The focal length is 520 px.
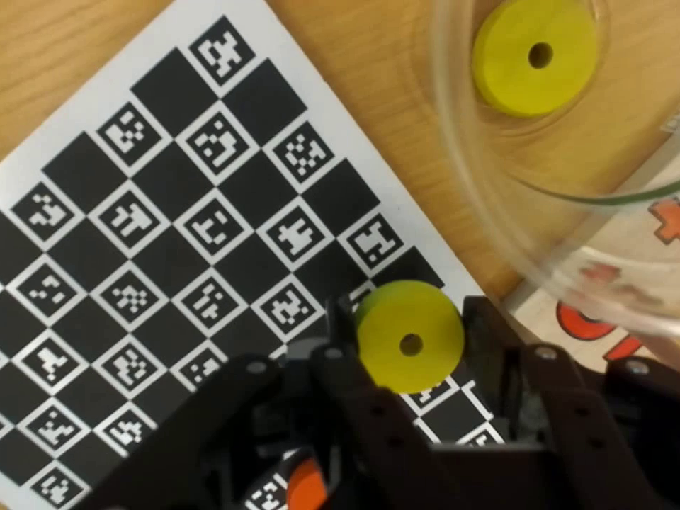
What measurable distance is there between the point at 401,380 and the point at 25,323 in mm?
133

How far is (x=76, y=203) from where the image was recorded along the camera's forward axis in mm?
169

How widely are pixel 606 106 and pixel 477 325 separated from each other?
0.294 ft

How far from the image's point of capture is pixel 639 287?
0.19 m

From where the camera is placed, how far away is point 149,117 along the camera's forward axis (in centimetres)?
16.4

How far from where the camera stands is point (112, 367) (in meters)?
0.19

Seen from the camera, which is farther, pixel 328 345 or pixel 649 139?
pixel 649 139

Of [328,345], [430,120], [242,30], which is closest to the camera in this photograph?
[328,345]

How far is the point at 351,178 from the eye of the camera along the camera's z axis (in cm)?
17.6

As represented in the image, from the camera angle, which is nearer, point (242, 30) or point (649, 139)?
point (242, 30)

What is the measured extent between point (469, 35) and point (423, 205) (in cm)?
5.7

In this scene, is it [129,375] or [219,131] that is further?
[129,375]

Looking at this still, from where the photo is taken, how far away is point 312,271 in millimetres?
185

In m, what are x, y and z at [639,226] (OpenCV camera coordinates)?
(0.103, -0.010, 0.184)

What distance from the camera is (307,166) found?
173 mm

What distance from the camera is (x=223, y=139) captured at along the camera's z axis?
0.17 metres

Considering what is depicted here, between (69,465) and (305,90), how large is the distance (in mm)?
169

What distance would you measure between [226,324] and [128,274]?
0.126ft

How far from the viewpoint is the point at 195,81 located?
162 mm

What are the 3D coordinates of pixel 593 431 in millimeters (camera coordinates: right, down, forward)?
(44, 31, 93)

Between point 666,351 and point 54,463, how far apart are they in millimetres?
219

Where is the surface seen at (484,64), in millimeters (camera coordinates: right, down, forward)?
(44, -58, 162)

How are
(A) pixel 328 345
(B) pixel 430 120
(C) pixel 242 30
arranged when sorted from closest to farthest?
1. (A) pixel 328 345
2. (C) pixel 242 30
3. (B) pixel 430 120
